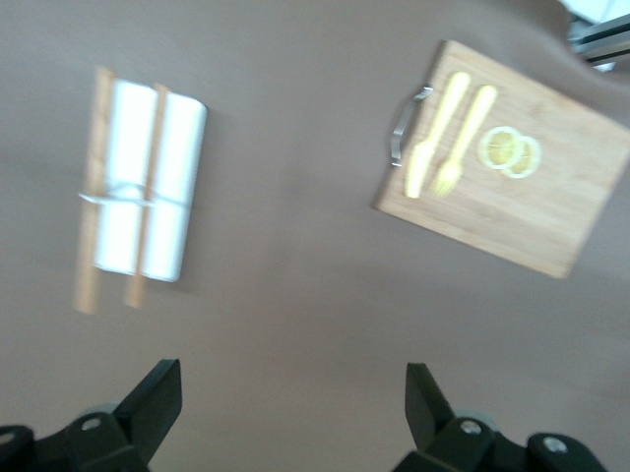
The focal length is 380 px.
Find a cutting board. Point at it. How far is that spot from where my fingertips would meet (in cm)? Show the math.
Where the fingertips would meet: pixel (294, 384), depth ≈ 16.4 cm
Cutting board: pixel (535, 220), depth ≈ 57.9 cm
Ahead = object depth − fingertip depth = 57.9 − 16.4 = 41.5 cm
Right of the fingertips ≈ 34.1 cm
Down from the fingertips ≈ -9.2 cm
Total distance = √(ahead² + right² + down²) = √(41.5² + 34.1² + (-9.2)²) = 54.5 cm
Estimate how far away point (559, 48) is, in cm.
52.6
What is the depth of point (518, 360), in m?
0.649
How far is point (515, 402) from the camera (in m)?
0.670
